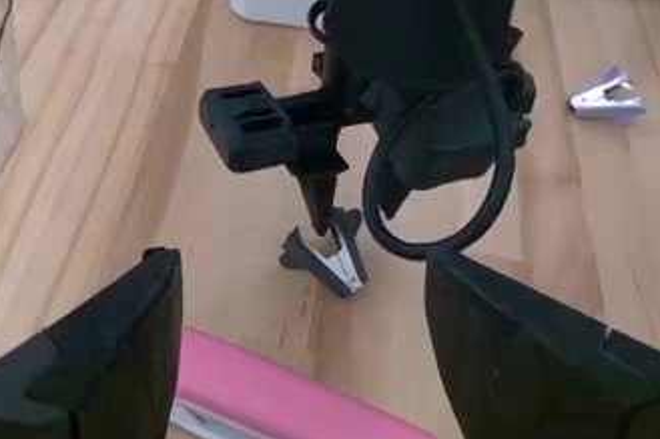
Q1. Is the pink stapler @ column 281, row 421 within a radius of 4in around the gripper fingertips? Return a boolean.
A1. false

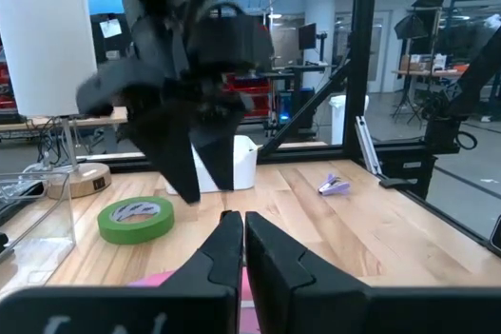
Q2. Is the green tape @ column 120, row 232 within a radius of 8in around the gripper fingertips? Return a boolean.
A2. false

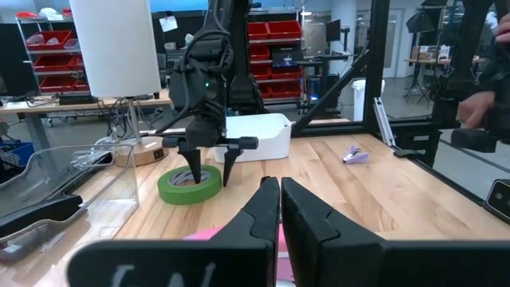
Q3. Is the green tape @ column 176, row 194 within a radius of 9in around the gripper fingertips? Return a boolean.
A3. false

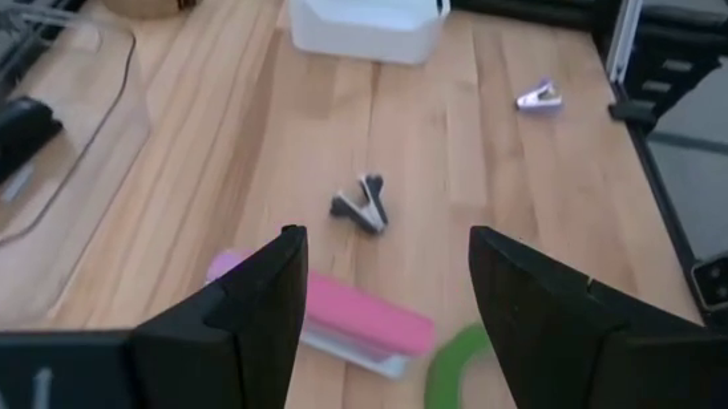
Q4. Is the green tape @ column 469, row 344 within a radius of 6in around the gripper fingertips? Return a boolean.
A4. false

